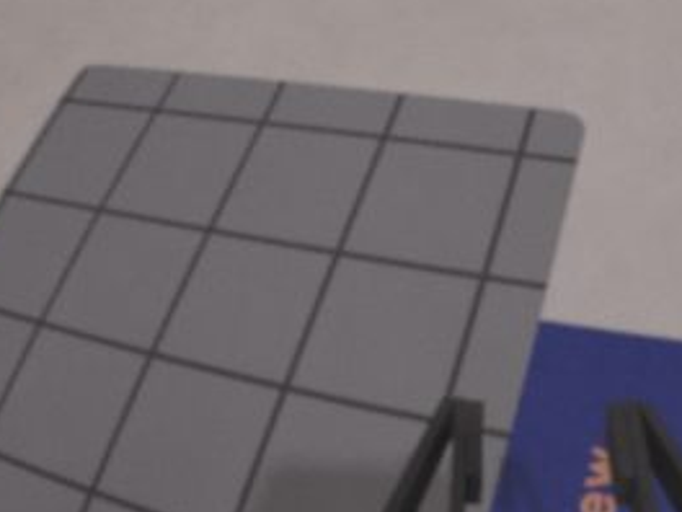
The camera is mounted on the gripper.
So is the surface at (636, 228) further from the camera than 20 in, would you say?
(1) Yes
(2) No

1

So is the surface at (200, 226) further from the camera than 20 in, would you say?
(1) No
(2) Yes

1

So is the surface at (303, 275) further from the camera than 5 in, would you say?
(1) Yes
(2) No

1

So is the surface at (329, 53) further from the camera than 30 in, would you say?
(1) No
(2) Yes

2

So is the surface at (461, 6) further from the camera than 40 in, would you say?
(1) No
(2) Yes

2

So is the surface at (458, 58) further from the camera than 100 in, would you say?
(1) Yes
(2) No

2

